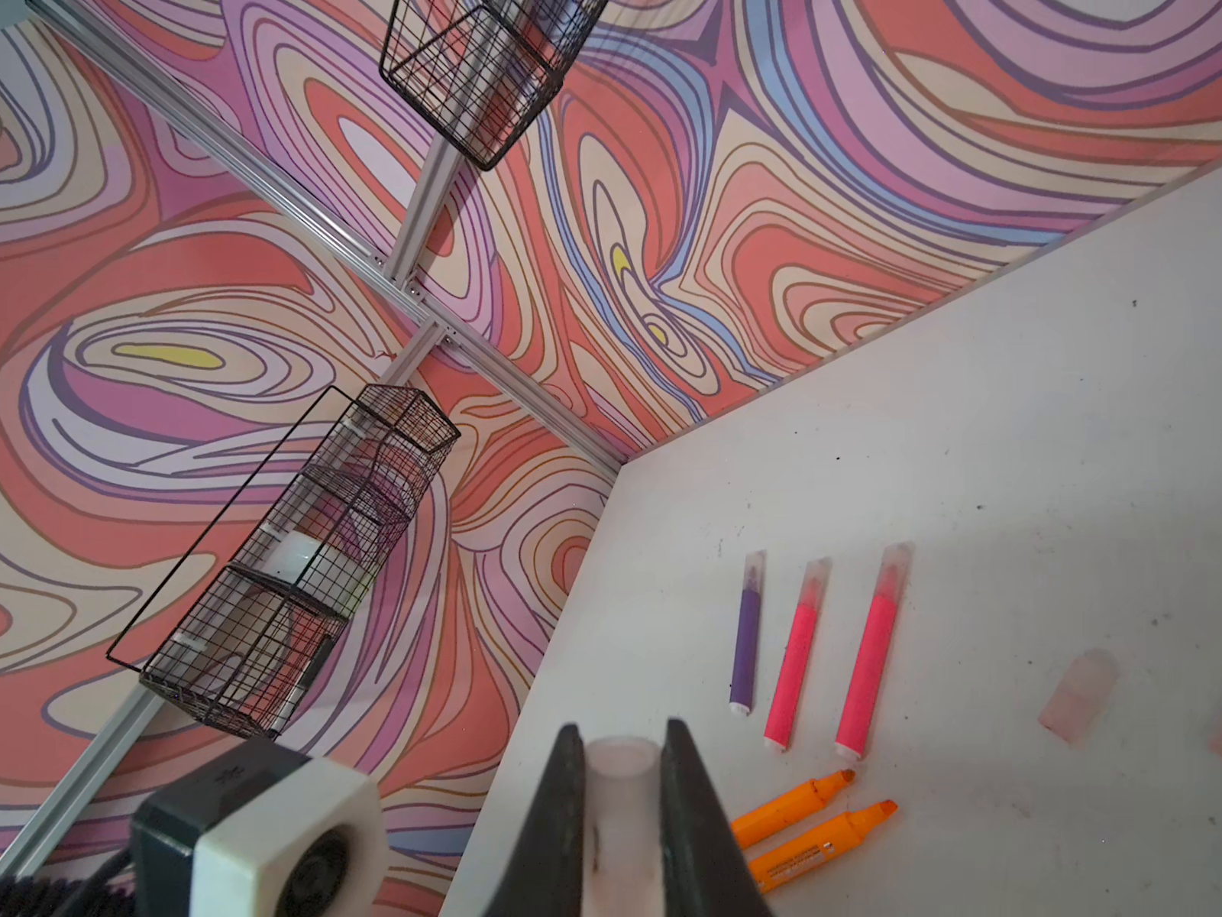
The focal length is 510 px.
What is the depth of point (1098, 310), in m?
0.351
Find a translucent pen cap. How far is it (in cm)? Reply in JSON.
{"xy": [816, 578], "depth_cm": 40.5}
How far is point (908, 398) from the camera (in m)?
0.446
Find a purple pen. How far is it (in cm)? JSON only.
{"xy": [745, 663], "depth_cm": 40.9}
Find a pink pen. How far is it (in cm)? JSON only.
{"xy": [856, 717], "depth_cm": 31.3}
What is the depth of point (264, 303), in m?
0.697
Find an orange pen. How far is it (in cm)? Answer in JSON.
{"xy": [841, 832], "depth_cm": 28.3}
